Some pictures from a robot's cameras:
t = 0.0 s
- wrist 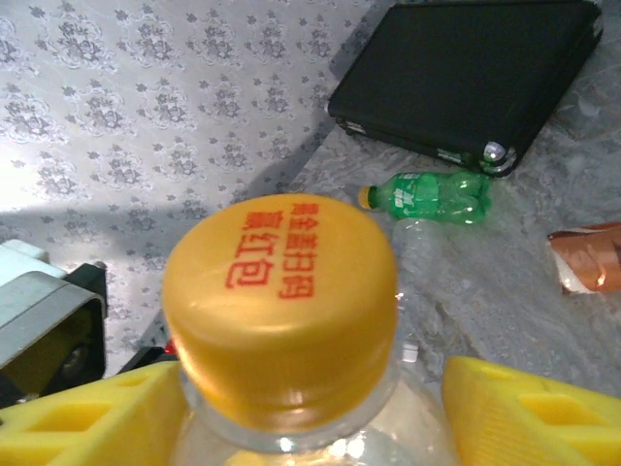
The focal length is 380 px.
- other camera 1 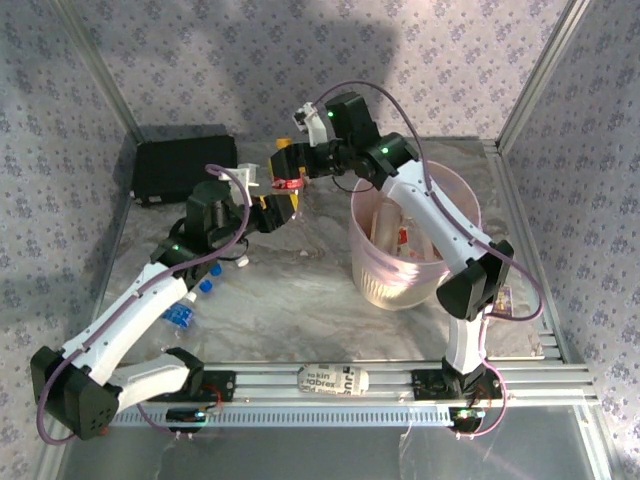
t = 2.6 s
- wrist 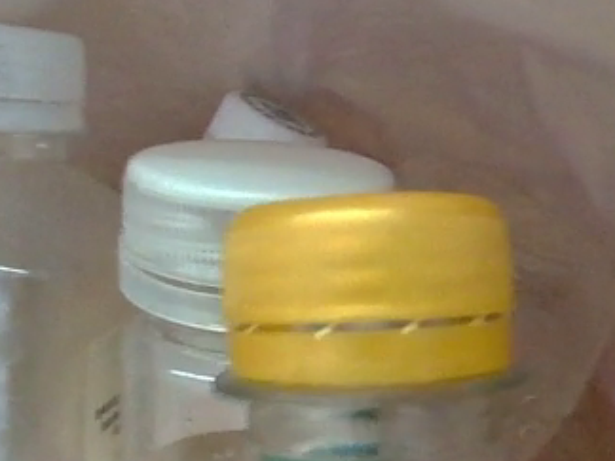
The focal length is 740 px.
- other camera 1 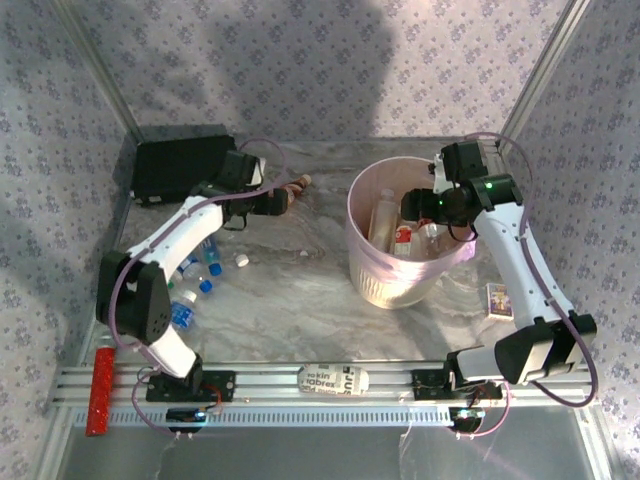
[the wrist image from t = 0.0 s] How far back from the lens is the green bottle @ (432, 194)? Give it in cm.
42.9 cm
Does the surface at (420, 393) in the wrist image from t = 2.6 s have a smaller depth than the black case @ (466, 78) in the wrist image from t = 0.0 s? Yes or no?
yes
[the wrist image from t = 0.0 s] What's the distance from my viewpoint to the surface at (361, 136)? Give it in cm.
61.3 cm
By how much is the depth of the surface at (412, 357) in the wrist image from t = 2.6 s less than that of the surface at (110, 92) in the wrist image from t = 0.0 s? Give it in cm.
42.5 cm
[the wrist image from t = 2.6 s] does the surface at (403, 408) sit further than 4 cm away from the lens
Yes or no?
yes
